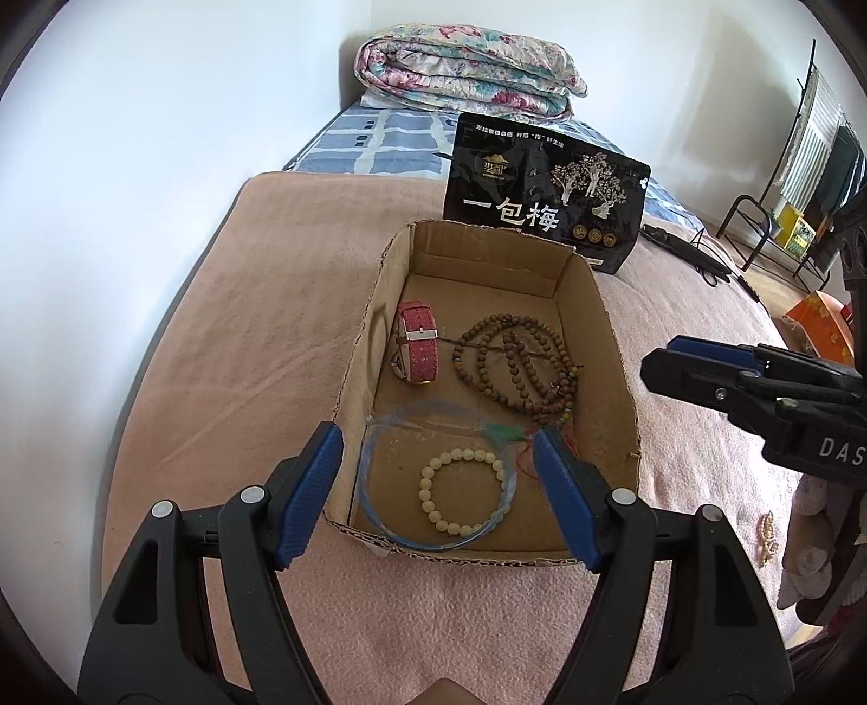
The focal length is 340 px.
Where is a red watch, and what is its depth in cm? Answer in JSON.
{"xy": [413, 363], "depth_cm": 21.2}
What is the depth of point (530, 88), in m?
0.808
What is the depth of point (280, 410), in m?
0.225
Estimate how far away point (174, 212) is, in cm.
25.8
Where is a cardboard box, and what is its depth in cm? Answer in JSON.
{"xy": [471, 273], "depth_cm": 32.1}
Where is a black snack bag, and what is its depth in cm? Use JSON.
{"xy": [543, 182], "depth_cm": 32.3}
